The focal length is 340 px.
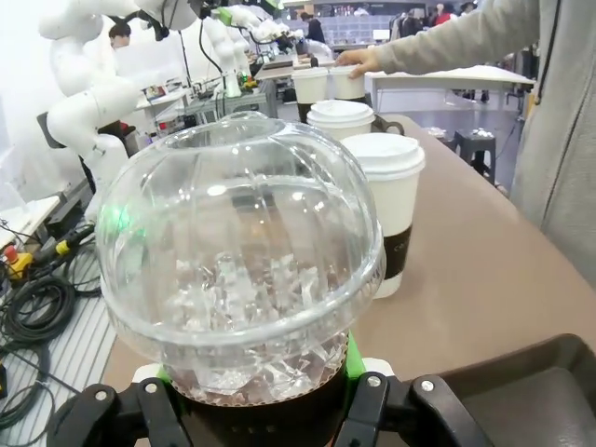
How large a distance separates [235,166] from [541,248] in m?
0.465

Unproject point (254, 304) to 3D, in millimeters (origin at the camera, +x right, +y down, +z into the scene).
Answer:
(-11, 18, 84)

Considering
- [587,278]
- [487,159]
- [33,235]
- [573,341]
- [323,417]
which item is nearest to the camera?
[323,417]

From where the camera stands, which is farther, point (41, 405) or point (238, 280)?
point (41, 405)

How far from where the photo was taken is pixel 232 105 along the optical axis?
2.244 metres

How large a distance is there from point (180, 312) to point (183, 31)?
270.5cm

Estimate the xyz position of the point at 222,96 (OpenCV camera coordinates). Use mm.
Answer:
(-543, -965, 2228)

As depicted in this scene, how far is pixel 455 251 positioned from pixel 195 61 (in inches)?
102.40

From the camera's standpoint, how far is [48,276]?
67.0 centimetres

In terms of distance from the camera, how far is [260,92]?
2241mm

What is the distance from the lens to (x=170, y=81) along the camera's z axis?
2.223 metres

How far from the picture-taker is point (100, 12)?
63.9 cm

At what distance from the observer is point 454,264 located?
1.283 ft

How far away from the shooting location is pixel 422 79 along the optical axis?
5.826 feet

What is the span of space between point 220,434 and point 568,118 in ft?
1.661

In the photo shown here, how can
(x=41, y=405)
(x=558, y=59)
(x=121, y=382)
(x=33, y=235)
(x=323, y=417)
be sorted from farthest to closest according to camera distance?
(x=33, y=235), (x=41, y=405), (x=558, y=59), (x=121, y=382), (x=323, y=417)

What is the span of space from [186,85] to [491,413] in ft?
9.028

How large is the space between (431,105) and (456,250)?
4945 millimetres

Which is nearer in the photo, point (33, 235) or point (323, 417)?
point (323, 417)

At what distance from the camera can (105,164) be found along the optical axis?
29.00 inches

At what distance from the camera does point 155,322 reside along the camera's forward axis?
0.268 ft

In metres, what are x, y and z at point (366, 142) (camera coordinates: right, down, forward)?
(0.063, -0.082, 0.299)

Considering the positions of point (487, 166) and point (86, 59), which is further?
point (487, 166)
